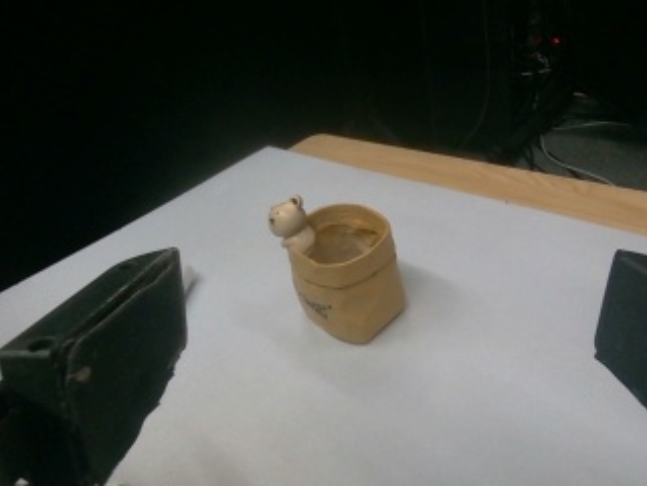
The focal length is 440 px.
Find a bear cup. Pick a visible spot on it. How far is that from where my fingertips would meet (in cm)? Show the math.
Where the fingertips would meet: at (380, 268), depth ≈ 11.2 cm
Bear cup: at (342, 270), depth ≈ 27.8 cm
Forward = object depth - fingertip depth = 27.8 - 11.2 = 16.6 cm
Right of the fingertips ≈ -1.0 cm
Down from the fingertips ≈ 1.1 cm
Straight-line distance = √(forward² + right² + down²) = √(16.6² + (-1.0)² + 1.1²) = 16.7 cm
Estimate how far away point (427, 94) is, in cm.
156.4
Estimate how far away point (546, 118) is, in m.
1.823
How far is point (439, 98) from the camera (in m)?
1.556
